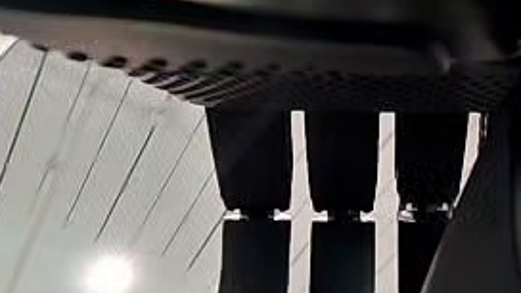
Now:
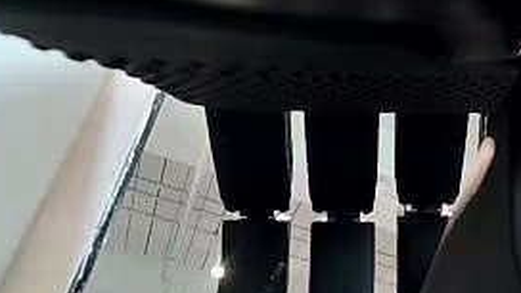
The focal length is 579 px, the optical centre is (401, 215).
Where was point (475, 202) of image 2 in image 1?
on the gripper
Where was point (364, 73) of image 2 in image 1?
on the gripper
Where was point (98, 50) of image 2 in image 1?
on the gripper
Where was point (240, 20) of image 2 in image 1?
on the gripper
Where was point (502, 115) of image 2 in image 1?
on the gripper
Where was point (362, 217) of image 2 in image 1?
on the gripper
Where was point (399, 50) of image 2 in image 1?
on the gripper
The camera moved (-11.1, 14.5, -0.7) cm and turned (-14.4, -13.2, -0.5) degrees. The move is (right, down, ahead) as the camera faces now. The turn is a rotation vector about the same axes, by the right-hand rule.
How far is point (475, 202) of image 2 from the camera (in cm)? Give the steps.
Same point in image 1: it moves with the camera, so can't triangulate
Depth by eye: about 6.5 cm
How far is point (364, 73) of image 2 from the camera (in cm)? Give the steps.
Same point in image 1: it moves with the camera, so can't triangulate
Depth by eye: about 7.5 cm
